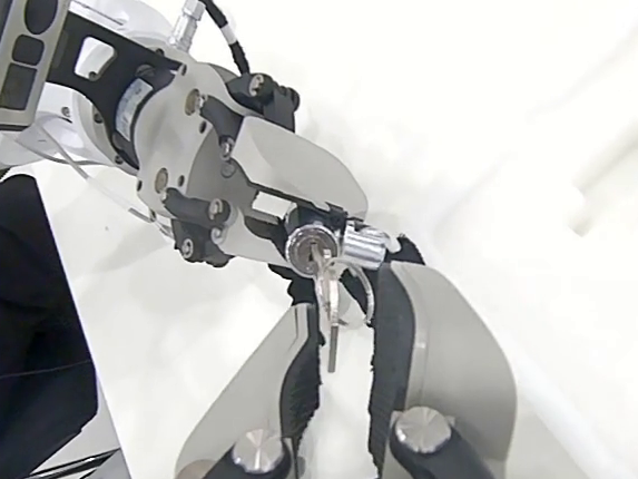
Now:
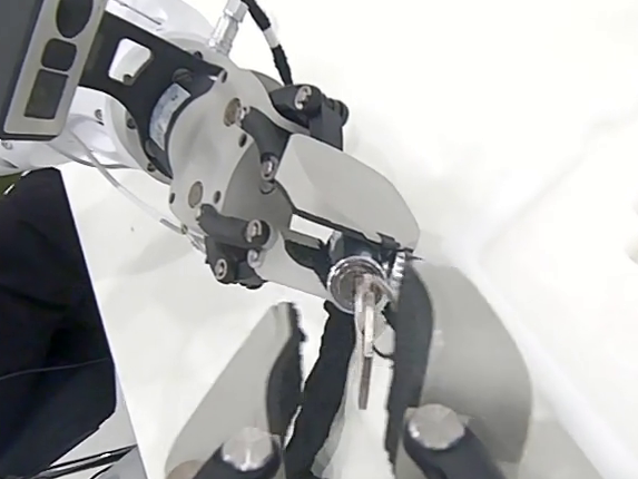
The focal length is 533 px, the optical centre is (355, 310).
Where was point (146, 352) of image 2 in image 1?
[123, 347]
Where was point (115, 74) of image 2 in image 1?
[80, 71]
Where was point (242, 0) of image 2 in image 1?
[199, 0]
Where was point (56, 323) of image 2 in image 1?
[34, 326]
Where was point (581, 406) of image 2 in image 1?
[531, 368]
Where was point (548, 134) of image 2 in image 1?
[497, 119]
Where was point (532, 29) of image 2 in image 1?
[480, 21]
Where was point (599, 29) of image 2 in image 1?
[542, 19]
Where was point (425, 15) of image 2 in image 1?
[381, 11]
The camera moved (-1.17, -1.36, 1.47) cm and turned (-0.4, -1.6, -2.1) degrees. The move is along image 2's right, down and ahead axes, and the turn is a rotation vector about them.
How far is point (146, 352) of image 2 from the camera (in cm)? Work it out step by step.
In image 1: (123, 347)
Lens distortion: small
With the camera's turn undone = (123, 347) rotated by (0.4, 1.6, 2.1) degrees = (139, 335)
Shift in y = 335 - 352 = -17 px
Pixels from centre = 335 - 310 = 25 px
Depth = (focal length × move down - pixels from centre × move ahead) / shift = (533 × (-1.36) - 25 × 1.47) / (-17) = (-724.88 - 36.75) / (-17) = -761.63 / (-17) = 44.8 cm
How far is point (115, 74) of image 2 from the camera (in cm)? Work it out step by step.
In image 1: (80, 71)
Lens distortion: small
With the camera's turn undone = (80, 71) rotated by (0.4, 1.6, 2.1) degrees = (107, 60)
Shift in y = 60 - 74 = -14 px
Pixels from centre = 60 - 310 = -250 px
Depth = (focal length × move down - pixels from centre × move ahead) / shift = (533 × (-1.36) - (-250) × 1.47) / (-14) = (-724.88 - (-367.5)) / (-14) = -357.38 / (-14) = 25.5 cm
